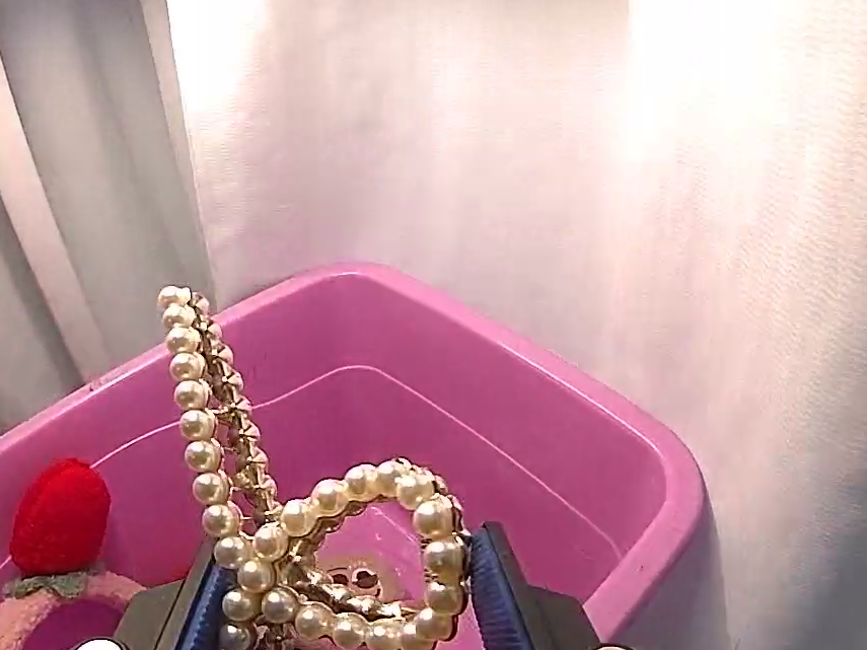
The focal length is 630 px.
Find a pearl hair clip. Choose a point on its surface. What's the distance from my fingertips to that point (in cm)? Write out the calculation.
Where the fingertips would meet: pixel (358, 568), depth ≈ 12.9 cm
Pearl hair clip: pixel (286, 600), depth ≈ 10.2 cm
Forward = object depth − fingertip depth = 10.2 − 12.9 = -2.7 cm
Right of the fingertips ≈ -1.2 cm
Down from the fingertips ≈ -0.2 cm
Total distance = √(forward² + right² + down²) = √((-2.7)² + (-1.2)² + (-0.2)²) = 3.0 cm
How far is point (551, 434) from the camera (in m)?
0.279
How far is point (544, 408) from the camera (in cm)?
27.7
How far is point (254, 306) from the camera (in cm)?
33.5
